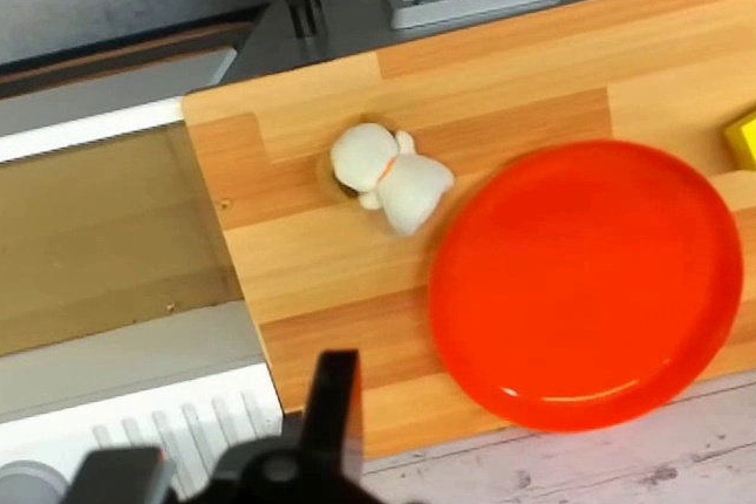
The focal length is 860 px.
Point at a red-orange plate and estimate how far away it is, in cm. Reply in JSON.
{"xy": [590, 260], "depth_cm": 49.7}
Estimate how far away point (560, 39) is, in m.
0.439
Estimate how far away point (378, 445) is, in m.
0.536
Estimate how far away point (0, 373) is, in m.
0.579
